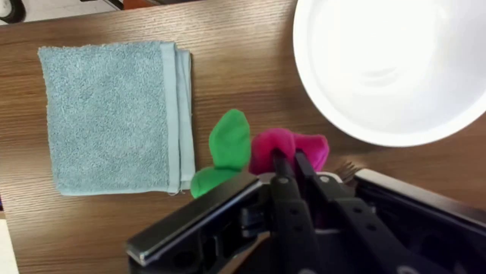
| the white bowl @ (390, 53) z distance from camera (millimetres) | 320 |
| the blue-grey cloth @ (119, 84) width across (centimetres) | 16.5 |
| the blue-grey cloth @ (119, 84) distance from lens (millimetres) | 318 |
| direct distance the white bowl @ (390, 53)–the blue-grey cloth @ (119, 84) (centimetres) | 31.3 |
